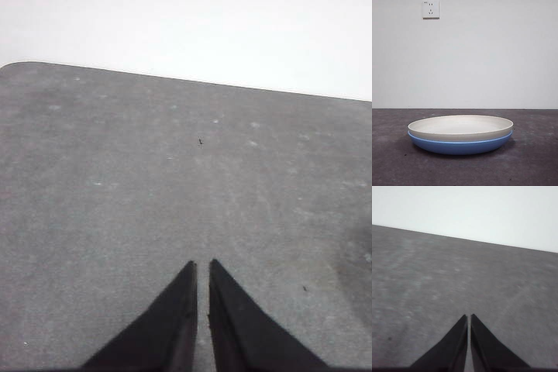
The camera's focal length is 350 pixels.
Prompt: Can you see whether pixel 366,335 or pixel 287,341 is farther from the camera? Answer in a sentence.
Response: Between pixel 366,335 and pixel 287,341, the object deeper in the scene is pixel 366,335.

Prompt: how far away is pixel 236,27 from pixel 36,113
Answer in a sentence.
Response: From pixel 36,113 to pixel 236,27 it is 39.3 cm.

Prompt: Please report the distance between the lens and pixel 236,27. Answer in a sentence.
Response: The distance from the camera to pixel 236,27 is 65.8 cm.

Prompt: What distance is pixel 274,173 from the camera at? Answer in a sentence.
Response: The z-distance from the camera to pixel 274,173 is 43.0 cm.

